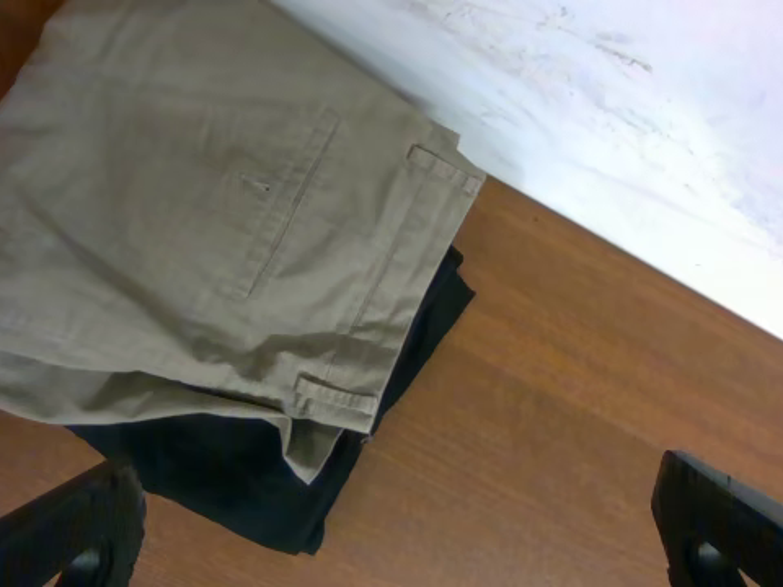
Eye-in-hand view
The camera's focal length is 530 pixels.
<question>Is the trousers at [159, 245] still farther away than 10 cm along the line the tool tip is pointing? Reply YES or NO.</question>
<answer>YES</answer>
<question>Should you shift left or right to be lined up with the black garment at [247, 473]? Reply in plain English.</question>
<answer>Hmm, left.</answer>
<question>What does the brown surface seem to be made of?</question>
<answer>Wood</answer>
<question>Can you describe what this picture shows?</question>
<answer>A folded khaki garment with belt loops lies on top of a black one on a brown surface, with a scuffed white area at the upper right and two dark gripper fingers at the bottom corners.</answer>
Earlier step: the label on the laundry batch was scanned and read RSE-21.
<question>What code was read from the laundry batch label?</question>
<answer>RSE-21</answer>
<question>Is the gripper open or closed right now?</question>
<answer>Open</answer>
